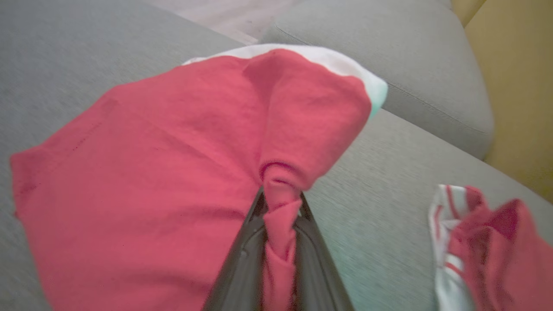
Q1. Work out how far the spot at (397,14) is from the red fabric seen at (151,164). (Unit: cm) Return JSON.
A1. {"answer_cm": 76.2}

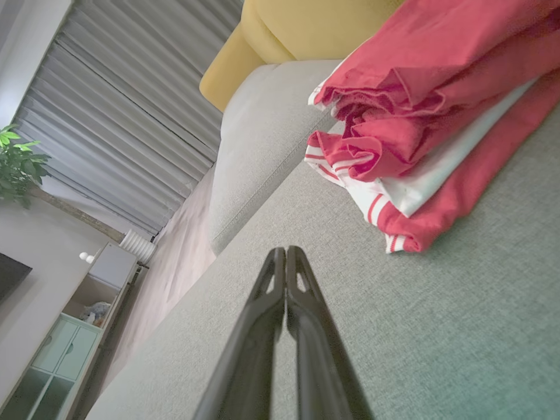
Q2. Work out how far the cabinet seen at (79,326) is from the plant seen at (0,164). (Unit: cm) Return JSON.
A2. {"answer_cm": 180.1}

